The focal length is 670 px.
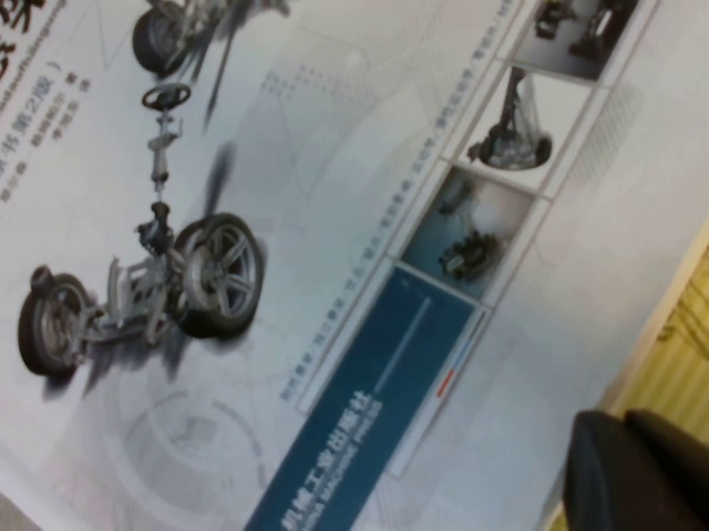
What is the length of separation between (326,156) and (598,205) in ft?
0.247

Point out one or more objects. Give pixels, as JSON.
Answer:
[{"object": "cover", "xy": [334, 276]}]

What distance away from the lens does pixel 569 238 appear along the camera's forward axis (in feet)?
0.528

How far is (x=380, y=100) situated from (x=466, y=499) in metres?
0.109

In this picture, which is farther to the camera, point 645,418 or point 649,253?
point 649,253

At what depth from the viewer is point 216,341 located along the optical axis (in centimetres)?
19.1

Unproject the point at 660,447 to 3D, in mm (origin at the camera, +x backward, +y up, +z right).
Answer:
(-100, -25, 45)

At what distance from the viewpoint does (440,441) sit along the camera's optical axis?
16.0 centimetres

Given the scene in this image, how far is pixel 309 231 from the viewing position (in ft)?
0.617

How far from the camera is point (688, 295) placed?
0.489 ft

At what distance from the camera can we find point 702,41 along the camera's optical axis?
161 mm

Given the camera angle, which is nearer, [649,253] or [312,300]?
[649,253]

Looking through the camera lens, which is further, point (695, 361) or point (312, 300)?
point (312, 300)

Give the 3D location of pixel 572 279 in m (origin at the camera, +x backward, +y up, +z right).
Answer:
(-0.158, 0.000, 0.051)

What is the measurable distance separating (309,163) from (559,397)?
94mm

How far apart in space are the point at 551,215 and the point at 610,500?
89 millimetres

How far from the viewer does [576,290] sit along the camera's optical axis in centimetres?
15.7

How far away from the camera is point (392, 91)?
7.45 inches
